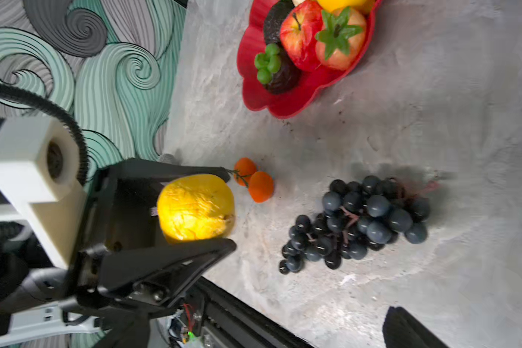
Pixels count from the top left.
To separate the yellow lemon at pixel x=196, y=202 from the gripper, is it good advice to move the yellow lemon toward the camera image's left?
yes
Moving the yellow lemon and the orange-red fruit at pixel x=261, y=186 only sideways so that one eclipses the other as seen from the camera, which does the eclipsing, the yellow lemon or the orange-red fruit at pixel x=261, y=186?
the yellow lemon
